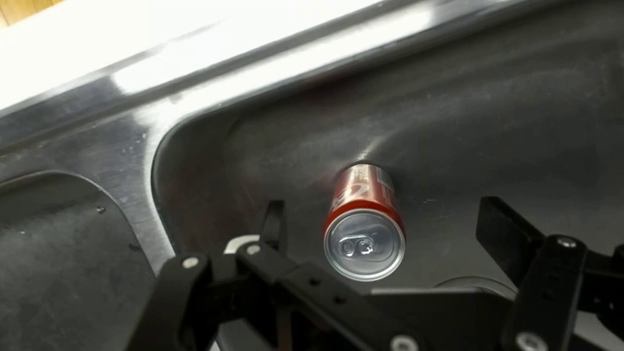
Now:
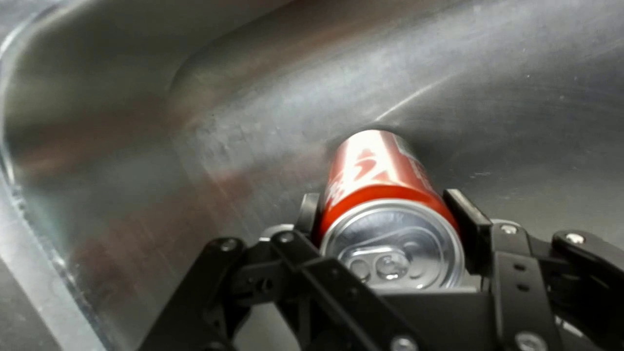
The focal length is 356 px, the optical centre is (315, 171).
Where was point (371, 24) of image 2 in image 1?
[361, 100]
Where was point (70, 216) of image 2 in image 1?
[181, 217]
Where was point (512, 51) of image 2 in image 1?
[450, 123]
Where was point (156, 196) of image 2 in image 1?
[217, 206]
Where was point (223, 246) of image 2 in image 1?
on the gripper
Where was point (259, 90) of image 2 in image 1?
[284, 136]
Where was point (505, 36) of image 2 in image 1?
[446, 114]
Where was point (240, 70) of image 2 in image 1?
[272, 123]
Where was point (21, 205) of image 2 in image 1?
[160, 210]
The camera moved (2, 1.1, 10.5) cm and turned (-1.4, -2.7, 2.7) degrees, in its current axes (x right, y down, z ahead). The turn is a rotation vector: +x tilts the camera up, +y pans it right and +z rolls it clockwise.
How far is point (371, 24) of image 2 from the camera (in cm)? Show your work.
Match in image 1: (361, 100)
Lens distortion: small
Corrected for the turn = (361, 100) rotated by (1.4, 2.7, -2.7) degrees = (375, 88)
Shift in y = 88 − 24 = 64 px
Pixels from centre = 88 − 171 = -83 px
Depth = (focal length × move down − pixels from centre × move ahead) ÷ shift = (356 × 1.1 − (-83) × 10.5) ÷ 64 = (391.6 − (-871.5)) ÷ 64 = 1263.1 ÷ 64 = 19.7 cm
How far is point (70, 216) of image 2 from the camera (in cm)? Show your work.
Match in image 1: (181, 217)
Lens distortion: small
Corrected for the turn = (181, 217) rotated by (1.4, 2.7, -2.7) degrees = (202, 213)
Shift in x = 202 − 70 = 132 px
Pixels from centre = 202 − 315 = -113 px
Depth = (focal length × move right − pixels from centre × move ahead) ÷ shift = (356 × 2 − (-113) × 10.5) ÷ 132 = (712 − (-1186.5)) ÷ 132 = 1898.5 ÷ 132 = 14.4 cm
